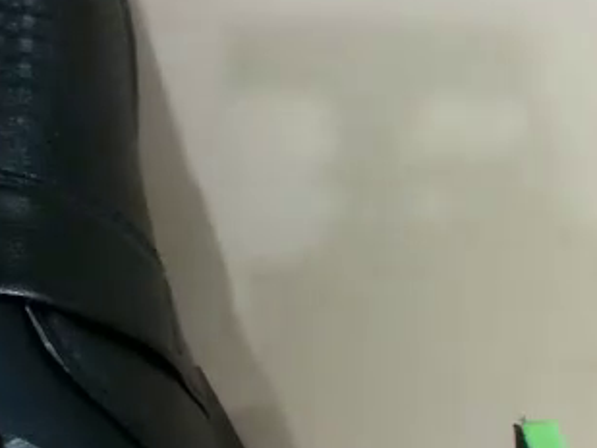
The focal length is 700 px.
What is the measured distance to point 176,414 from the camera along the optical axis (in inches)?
4.91

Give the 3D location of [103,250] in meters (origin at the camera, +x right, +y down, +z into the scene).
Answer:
(-0.036, 0.005, 0.128)

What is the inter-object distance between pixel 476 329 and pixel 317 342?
0.147ft

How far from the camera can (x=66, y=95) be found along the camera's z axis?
0.135 m

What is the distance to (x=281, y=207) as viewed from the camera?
0.615 ft

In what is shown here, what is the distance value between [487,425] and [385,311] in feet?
0.156

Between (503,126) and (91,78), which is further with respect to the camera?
(503,126)

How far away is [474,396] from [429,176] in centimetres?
6.5

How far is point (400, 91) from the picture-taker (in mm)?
181

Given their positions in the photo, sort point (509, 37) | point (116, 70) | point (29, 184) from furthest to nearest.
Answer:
point (509, 37), point (116, 70), point (29, 184)

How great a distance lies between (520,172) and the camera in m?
0.184

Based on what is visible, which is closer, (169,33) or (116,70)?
(116,70)

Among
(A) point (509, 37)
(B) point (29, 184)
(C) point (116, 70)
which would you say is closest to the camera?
(B) point (29, 184)

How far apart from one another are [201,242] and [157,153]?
27 millimetres

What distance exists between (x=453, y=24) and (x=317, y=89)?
0.040m

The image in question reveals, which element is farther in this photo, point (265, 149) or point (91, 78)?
point (265, 149)

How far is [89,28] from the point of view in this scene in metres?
0.146

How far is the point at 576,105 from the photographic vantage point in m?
0.180

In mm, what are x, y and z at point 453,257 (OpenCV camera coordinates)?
(42, 9, 188)

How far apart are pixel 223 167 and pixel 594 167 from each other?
0.102 m

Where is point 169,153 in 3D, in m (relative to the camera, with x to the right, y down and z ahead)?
(-0.035, -0.019, 0.186)

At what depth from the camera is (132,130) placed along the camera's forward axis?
155 millimetres

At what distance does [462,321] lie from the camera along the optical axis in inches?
7.51
